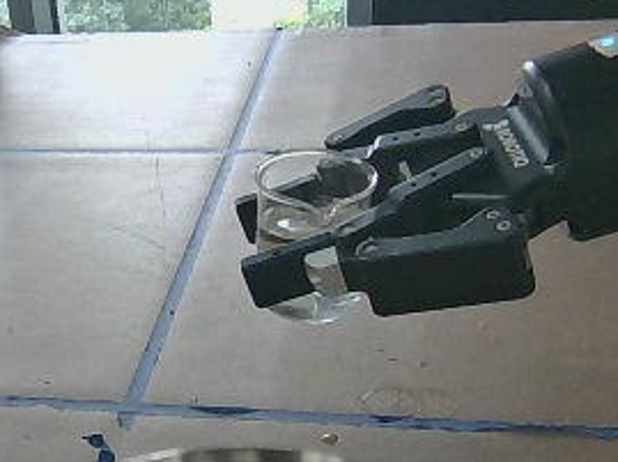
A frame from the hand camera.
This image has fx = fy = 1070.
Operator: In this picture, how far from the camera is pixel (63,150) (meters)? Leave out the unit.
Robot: 0.985
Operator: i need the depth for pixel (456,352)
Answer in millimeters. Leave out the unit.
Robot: 659
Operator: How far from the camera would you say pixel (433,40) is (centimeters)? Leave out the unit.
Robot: 125.7
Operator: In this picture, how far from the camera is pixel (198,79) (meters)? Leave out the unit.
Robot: 1.164
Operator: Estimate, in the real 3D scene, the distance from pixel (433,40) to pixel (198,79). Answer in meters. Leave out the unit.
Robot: 0.277
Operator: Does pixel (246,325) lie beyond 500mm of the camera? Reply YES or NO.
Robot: YES
